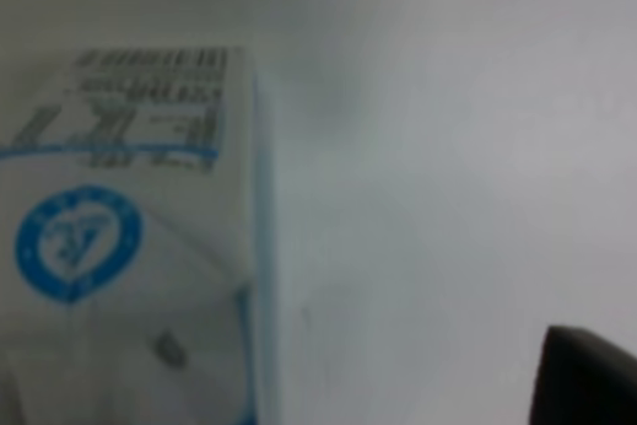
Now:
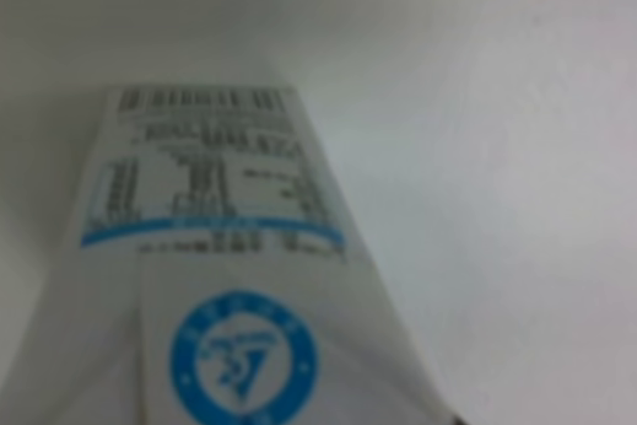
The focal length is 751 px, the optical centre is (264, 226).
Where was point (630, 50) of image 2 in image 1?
[587, 15]
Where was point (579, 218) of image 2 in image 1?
[541, 174]
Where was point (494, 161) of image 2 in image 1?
[461, 119]
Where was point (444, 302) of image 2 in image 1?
[416, 255]
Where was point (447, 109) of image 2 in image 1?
[418, 70]
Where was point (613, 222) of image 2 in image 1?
[572, 179]
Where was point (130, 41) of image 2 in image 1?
[122, 1]
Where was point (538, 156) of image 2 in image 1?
[502, 115]
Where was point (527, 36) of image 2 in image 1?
[492, 0]
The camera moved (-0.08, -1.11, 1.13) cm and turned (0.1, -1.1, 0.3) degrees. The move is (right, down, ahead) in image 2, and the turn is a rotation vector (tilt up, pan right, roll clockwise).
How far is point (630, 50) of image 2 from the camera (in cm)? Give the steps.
Match in image 1: (587, 15)
Lens distortion: small
Corrected for the turn = (587, 15) rotated by (-0.1, 1.1, -0.3) degrees = (603, 13)
Disparity in y = 13 - 50 = -37 px
Pixels from centre = 13 - 226 = -213 px
Depth = (focal length × move down - pixels from centre × move ahead) / disparity = (751 × (-1.11) - (-213) × 1.13) / (-37) = (-833.61 - (-240.69)) / (-37) = -592.92 / (-37) = 16.0 cm
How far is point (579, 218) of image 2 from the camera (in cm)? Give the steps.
Match in image 1: (541, 174)
Lens distortion: small
Corrected for the turn = (541, 174) rotated by (-0.1, 1.1, -0.3) degrees = (557, 173)
Disparity in y = 173 - 218 = -45 px
Pixels from centre = 173 - 226 = -53 px
Depth = (focal length × move down - pixels from centre × move ahead) / disparity = (751 × (-1.11) - (-53) × 1.13) / (-45) = (-833.61 - (-59.89)) / (-45) = -773.72 / (-45) = 17.2 cm
